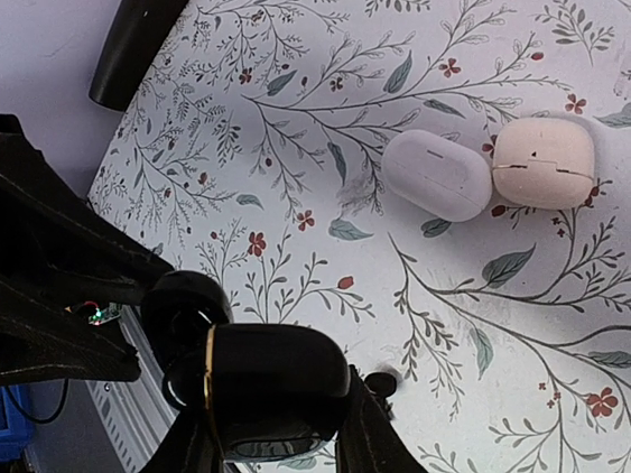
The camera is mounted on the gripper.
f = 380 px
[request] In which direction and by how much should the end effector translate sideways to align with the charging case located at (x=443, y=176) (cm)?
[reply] Right: 8 cm.
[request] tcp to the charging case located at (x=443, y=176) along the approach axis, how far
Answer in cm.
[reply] Approximately 11 cm.
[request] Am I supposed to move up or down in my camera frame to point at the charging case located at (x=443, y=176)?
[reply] Up.
